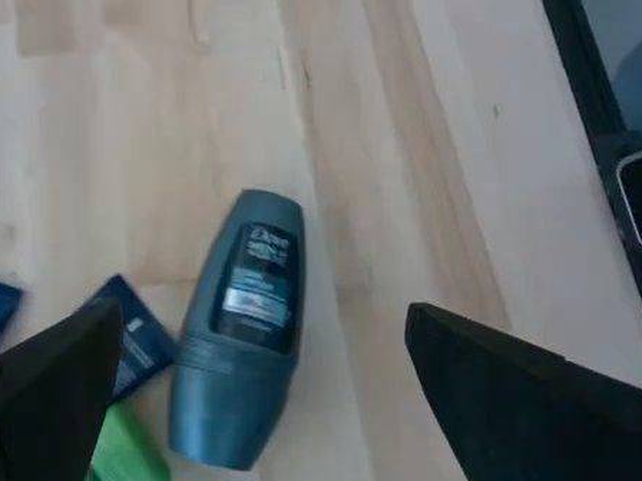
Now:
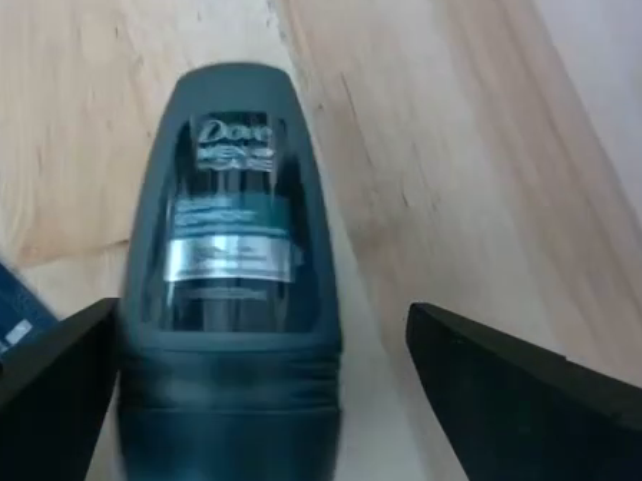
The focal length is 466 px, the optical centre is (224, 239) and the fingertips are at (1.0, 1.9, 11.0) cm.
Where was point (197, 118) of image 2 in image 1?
[250, 223]
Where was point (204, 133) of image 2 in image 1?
[254, 233]
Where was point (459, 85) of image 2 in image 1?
[411, 210]
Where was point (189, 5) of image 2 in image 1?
[255, 137]
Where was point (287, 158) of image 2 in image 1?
[293, 259]
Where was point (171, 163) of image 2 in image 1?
[233, 244]
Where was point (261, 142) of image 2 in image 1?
[282, 248]
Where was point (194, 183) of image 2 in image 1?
[245, 260]
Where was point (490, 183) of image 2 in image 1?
[423, 274]
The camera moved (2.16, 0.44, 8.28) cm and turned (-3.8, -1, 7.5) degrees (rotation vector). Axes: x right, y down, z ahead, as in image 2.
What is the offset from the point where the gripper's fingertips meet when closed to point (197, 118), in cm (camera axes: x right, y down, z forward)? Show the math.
Match in image 1: (250, 223)
Lens distortion: small
Corrected for the turn = (250, 223) rotated by (3.8, 1, -7.5) degrees = (254, 188)
Parallax in y = 188 − 118 = 70 px
Pixels from centre = 188 − 239 = -51 px
Depth = (focal length × move down − pixels from centre × move ahead) ÷ parallax = (466 × 0.44 − (-51) × 8.28) ÷ 70 = (205.04 − (-422.28)) ÷ 70 = 627.32 ÷ 70 = 9.0 cm
Right of the camera = (x − centre x) × depth ÷ focal length = (197 − 224) × 9.0 ÷ 466 = -0.5 cm
Down from the camera = (y − centre y) × depth ÷ focal length = (118 − 239) × 9.0 ÷ 466 = -2.3 cm
From the fingertips = (right, down, depth) − fingertips = (-0.5, -2.3, 9.0) − (1.0, 1.9, 11.0) = (-1.5, -4.2, -2.0) cm
Would the fingertips close on that exact spot? no
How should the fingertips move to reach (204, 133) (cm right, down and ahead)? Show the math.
Match in image 1: (254, 233)
Lens distortion: small
Corrected for the turn = (254, 233) rotated by (3.8, 1, -7.5) degrees = (259, 198)
Parallax in y = 198 − 133 = 65 px
Pixels from centre = 198 − 239 = -41 px
Depth = (focal length × move down − pixels from centre × move ahead) ÷ parallax = (466 × 0.44 − (-41) × 8.28) ÷ 65 = (205.04 − (-339.48)) ÷ 65 = 544.52 ÷ 65 = 8.4 cm
Right of the camera = (x − centre x) × depth ÷ focal length = (204 − 224) × 8.4 ÷ 466 = -0.4 cm
Down from the camera = (y − centre y) × depth ÷ focal length = (133 − 239) × 8.4 ÷ 466 = -1.9 cm
From the fingertips = (right, down, depth) − fingertips = (-0.4, -1.9, 8.4) − (1.0, 1.9, 11.0) = (-1.4, -3.8, -2.6) cm
Would the fingertips close on that exact spot? no
